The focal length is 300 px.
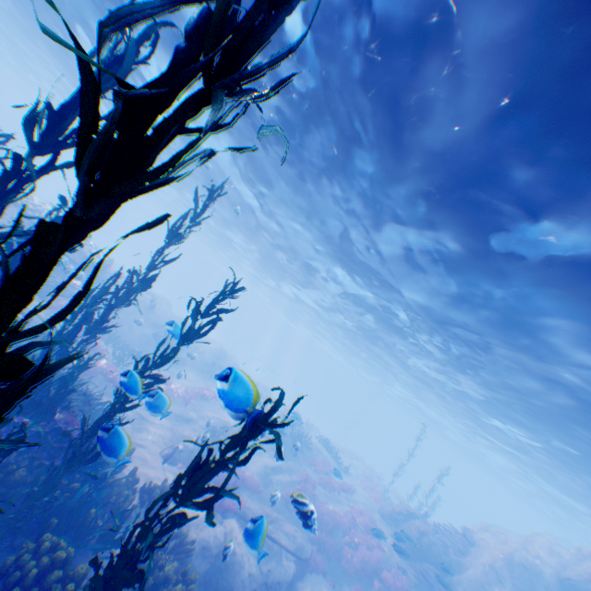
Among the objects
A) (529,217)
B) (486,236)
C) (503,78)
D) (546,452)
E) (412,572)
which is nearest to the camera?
(503,78)

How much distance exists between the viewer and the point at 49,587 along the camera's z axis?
4.97 m

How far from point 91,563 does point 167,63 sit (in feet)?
53.9

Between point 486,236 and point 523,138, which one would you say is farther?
point 486,236

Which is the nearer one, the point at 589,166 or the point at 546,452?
the point at 589,166

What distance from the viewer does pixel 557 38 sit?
15.1 feet

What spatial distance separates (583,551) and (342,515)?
1526 cm

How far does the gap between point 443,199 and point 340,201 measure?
468 cm

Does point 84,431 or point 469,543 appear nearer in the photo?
point 84,431

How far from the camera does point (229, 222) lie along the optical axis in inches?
1117

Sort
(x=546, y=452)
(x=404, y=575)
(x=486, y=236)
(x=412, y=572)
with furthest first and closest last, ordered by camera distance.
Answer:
(x=546, y=452) → (x=412, y=572) → (x=404, y=575) → (x=486, y=236)

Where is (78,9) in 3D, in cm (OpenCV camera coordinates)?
(-1039, -1371, 1417)

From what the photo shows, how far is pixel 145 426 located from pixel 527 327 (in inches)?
640

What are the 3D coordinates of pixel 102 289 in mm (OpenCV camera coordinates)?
(-4658, -145, 7148)

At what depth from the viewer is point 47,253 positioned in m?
1.45

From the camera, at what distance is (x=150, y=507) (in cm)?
310

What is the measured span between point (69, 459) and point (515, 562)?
74.4 ft

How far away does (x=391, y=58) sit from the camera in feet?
21.3

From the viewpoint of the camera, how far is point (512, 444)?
2538 cm

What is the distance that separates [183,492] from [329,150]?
10.4 m

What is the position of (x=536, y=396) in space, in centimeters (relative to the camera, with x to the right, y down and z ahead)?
(1224, 514, 1503)

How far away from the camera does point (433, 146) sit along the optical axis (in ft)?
24.7

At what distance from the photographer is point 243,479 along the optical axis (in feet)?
48.3
